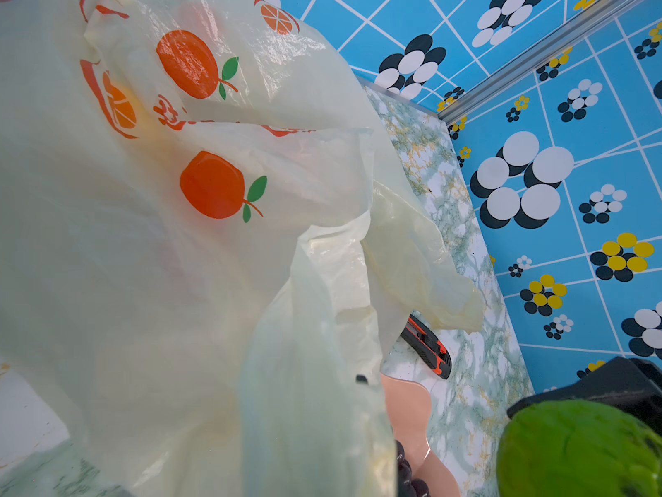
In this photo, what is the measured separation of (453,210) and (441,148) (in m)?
0.152

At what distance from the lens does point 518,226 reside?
65.3 cm

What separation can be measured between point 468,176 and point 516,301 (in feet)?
1.070

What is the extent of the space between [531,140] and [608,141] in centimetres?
13.8

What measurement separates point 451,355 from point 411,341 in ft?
0.387

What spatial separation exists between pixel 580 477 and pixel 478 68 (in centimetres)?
71.8

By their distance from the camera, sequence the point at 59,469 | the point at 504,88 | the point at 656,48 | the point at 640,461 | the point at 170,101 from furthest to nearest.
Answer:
the point at 504,88 → the point at 656,48 → the point at 170,101 → the point at 59,469 → the point at 640,461

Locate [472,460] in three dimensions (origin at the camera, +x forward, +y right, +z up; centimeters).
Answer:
(42.2, 21.4, -29.6)

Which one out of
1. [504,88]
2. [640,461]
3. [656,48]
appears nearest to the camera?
[640,461]

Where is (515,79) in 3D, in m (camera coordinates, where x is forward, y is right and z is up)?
(0.609, 0.440, 0.375)

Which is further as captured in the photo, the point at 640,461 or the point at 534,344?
the point at 534,344

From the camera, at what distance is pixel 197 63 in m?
0.222

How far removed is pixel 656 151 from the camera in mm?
466

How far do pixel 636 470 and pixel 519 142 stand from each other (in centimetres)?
71.1

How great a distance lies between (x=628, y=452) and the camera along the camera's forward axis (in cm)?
9.8

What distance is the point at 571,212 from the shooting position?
1.885 ft

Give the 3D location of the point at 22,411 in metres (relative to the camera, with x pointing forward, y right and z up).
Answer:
(0.178, -0.175, -0.086)

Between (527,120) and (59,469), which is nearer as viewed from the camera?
(59,469)

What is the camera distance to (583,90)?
0.530 m

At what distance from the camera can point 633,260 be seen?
51.0 cm

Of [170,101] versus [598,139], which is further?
[598,139]

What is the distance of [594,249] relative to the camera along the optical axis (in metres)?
0.553

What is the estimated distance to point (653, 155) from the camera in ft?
1.539
